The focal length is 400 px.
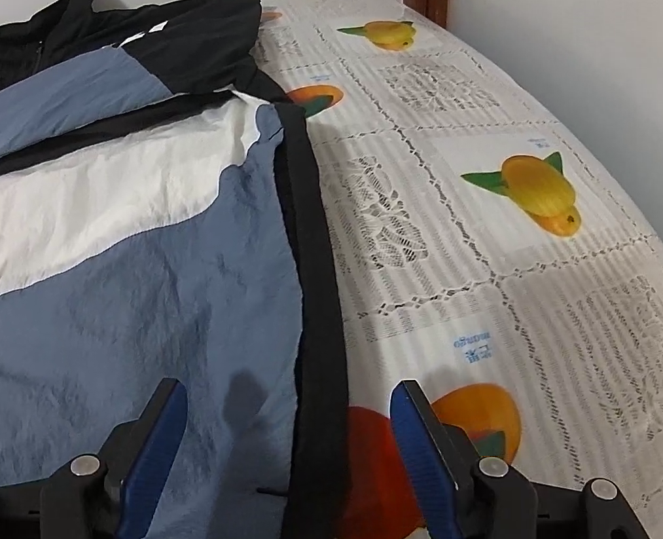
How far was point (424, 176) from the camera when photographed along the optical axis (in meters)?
0.221

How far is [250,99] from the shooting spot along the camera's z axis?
23.3 centimetres

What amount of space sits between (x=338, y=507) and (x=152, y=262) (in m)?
0.134

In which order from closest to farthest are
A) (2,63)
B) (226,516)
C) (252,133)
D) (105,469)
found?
(105,469) → (226,516) → (252,133) → (2,63)

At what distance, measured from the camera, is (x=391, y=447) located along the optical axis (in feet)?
0.438

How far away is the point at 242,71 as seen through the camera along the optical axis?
0.849 ft

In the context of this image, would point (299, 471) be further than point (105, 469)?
Yes

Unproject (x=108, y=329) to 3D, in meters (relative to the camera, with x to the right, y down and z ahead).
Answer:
(-0.095, 0.026, 0.154)

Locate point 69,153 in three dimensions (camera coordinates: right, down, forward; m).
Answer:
(-0.193, -0.089, 0.246)

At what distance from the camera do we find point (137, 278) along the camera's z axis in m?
0.170

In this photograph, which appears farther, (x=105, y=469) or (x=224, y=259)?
(x=224, y=259)

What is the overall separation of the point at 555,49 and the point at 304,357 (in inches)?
17.06

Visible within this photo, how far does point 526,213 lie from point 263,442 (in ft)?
0.584

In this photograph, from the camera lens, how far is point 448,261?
186mm

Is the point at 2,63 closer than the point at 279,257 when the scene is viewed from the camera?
No

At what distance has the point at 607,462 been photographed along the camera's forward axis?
0.406 feet

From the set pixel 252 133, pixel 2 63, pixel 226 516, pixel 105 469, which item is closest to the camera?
pixel 105 469

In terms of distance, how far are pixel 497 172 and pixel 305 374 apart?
0.572ft

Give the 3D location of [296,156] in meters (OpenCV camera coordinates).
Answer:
(-0.016, -0.055, 0.189)

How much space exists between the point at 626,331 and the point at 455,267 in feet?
0.321

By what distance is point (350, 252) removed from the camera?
189 mm

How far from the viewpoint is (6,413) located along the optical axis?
0.414 ft

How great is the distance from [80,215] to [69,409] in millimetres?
118
